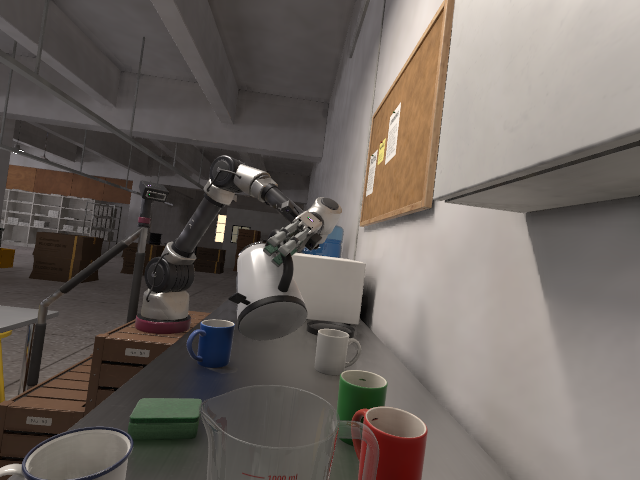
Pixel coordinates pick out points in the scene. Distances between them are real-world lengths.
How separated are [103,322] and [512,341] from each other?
4759mm

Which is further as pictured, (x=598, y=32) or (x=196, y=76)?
(x=196, y=76)

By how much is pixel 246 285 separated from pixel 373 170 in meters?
1.096

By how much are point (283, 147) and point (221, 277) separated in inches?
210.02

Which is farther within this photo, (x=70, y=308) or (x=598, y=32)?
(x=70, y=308)

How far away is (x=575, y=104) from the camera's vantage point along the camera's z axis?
10.81 inches

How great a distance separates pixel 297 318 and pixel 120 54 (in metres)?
6.919

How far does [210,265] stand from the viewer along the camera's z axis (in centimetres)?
1133.2

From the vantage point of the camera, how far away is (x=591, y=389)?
399mm

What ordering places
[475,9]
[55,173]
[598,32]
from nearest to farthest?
[598,32] → [475,9] → [55,173]

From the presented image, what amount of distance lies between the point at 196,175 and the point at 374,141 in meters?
12.955

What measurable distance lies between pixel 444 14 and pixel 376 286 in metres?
0.954

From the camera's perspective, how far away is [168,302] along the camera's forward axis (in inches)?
45.78

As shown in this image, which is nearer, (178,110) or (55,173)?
(178,110)

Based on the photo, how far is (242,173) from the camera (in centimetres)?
107.0

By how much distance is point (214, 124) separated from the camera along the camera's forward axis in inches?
257.88

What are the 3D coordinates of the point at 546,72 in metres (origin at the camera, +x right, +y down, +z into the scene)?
(0.208, -0.154, 0.314)

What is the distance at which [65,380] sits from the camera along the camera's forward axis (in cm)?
122.1

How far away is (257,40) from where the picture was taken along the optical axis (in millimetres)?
4940

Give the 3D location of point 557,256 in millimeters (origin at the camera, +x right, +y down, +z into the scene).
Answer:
(330, 23, 475)

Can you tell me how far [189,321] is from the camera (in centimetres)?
122.2

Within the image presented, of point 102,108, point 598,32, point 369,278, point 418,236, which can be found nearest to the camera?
point 598,32

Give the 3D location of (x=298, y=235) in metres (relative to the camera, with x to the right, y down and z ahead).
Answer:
(-0.049, -0.010, 0.777)
